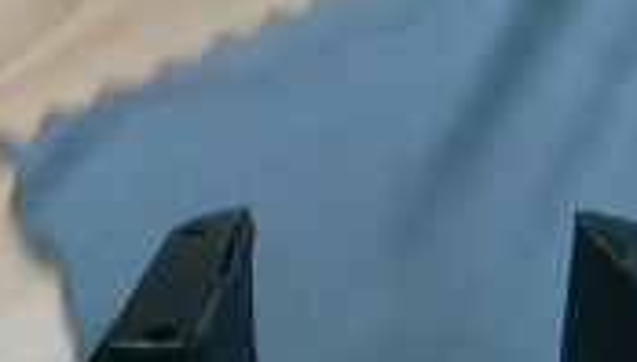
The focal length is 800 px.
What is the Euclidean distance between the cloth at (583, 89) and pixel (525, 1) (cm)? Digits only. 2.9
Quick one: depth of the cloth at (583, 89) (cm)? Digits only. 18.1
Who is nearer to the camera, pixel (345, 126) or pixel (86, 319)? pixel (86, 319)
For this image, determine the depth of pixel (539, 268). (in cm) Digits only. 15.4
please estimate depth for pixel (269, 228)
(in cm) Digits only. 15.6
